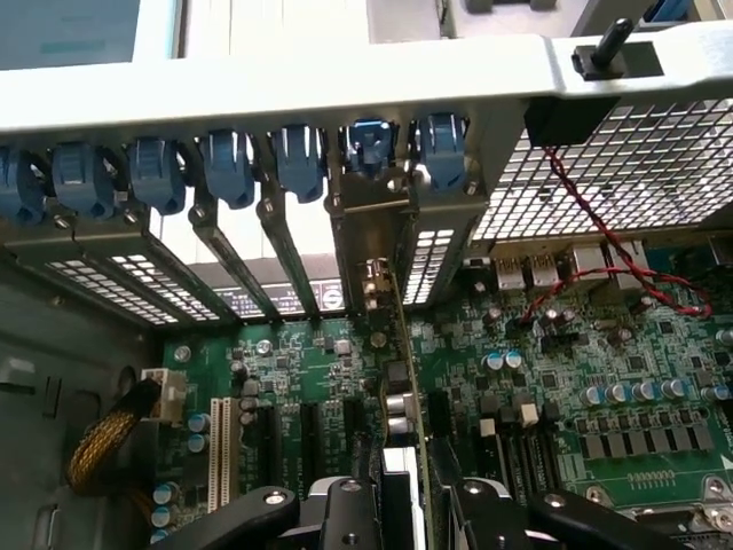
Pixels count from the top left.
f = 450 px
[request] Which is nearer in depth, the slot covers near (167, 289) or the point at (236, 460)? Format: JSON
[reply] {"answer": "slot covers near (167, 289)"}
[request] Which is nearer in depth, the point at (65, 510) or the point at (44, 56)? Format: JSON
[reply] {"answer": "point at (65, 510)"}
[request] Which is nearer in depth, the point at (415, 83) or the point at (31, 63)? Format: JSON
[reply] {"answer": "point at (415, 83)"}
